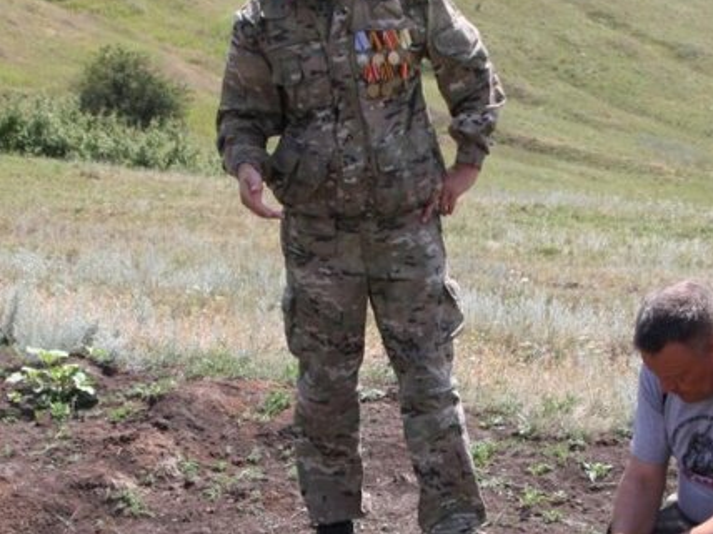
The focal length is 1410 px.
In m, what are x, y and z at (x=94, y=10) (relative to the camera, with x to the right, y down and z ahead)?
(-10.70, -10.43, 59.97)

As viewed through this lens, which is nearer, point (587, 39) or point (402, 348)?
point (402, 348)

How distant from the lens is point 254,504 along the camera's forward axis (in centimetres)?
593

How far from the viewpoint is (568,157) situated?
48.5 metres

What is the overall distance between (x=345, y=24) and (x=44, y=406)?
2.73m

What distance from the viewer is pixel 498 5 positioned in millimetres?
69304

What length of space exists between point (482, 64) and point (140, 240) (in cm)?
1044

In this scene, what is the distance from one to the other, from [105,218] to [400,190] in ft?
43.3

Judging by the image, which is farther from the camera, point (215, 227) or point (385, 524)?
point (215, 227)

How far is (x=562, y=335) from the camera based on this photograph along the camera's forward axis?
32.9ft

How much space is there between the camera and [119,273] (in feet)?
38.1

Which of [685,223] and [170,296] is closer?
[170,296]

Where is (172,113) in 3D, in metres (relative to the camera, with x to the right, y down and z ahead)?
(-4.86, -4.02, 38.44)

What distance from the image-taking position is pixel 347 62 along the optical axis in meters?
5.06

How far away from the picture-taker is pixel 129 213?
18.8 meters

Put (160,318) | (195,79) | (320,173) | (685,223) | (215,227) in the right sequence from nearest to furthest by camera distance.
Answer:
(320,173), (160,318), (215,227), (685,223), (195,79)

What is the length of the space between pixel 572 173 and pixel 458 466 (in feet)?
131

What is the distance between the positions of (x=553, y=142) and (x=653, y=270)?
34.8m

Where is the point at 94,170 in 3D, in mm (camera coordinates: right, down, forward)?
(-4573, -1659, 25319)

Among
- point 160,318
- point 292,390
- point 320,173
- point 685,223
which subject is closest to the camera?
point 320,173

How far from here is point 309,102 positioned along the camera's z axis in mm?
5101

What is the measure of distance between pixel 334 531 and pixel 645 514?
1564mm

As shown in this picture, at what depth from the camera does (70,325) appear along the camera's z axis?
776 centimetres
